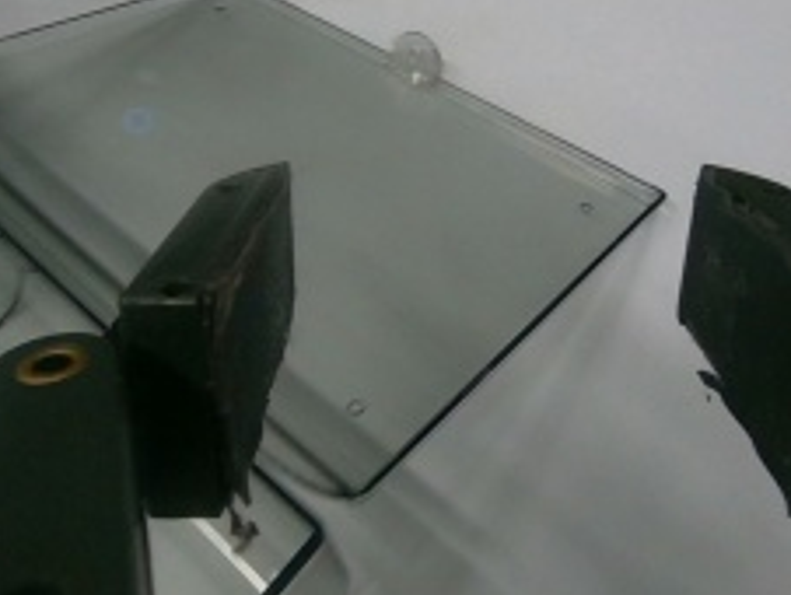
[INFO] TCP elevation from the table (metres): 0.081
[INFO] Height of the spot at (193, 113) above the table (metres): 0.000
